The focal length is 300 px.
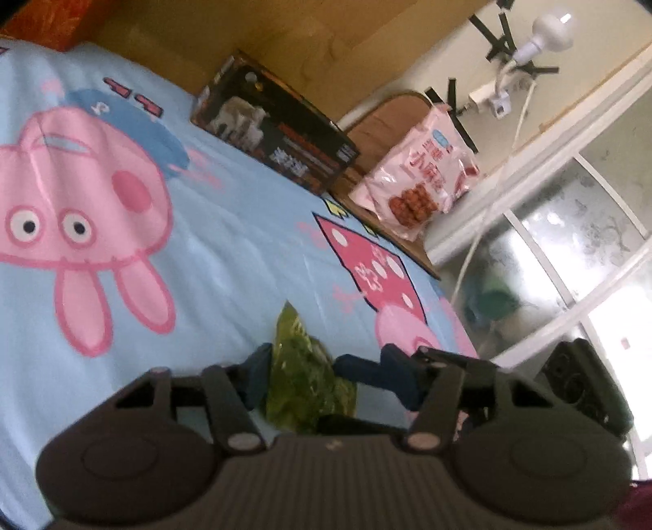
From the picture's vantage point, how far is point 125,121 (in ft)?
0.556

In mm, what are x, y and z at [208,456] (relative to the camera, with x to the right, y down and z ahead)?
(-25, 35, 49)

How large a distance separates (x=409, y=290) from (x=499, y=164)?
49.6 centimetres

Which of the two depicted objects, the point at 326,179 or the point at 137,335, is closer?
the point at 137,335

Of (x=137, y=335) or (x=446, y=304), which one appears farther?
(x=446, y=304)

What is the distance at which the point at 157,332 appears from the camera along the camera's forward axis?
11.6cm

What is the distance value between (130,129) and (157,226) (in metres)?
0.102

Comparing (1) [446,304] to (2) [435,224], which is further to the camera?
(2) [435,224]

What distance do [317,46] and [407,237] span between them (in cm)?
39.7

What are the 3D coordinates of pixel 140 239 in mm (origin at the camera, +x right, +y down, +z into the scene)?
(-101, -21, 134)

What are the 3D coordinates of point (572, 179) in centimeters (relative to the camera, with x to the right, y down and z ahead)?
(60.5, -25.4, 56.1)

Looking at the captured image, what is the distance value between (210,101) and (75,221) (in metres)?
0.202

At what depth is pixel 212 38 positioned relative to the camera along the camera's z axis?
278mm

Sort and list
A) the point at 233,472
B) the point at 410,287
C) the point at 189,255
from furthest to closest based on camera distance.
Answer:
1. the point at 410,287
2. the point at 189,255
3. the point at 233,472

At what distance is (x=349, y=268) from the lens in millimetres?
312

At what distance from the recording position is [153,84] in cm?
23.8

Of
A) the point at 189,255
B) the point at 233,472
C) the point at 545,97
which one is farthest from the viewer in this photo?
the point at 545,97

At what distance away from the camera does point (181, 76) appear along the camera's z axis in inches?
11.68

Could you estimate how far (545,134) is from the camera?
574 mm

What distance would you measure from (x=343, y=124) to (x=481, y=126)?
32.0 cm

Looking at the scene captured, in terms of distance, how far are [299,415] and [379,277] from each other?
0.841 ft

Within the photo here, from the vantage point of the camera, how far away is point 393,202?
50.3 centimetres

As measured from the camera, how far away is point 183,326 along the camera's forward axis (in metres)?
0.129
